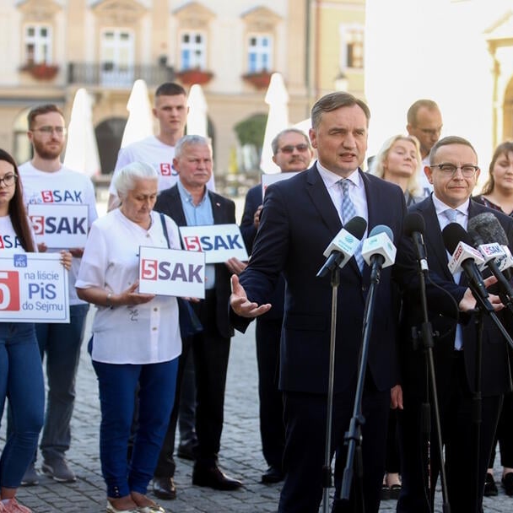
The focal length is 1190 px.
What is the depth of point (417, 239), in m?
5.367
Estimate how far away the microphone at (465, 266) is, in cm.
507.8
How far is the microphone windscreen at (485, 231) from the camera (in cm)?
582.8
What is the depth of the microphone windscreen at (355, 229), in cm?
497.7
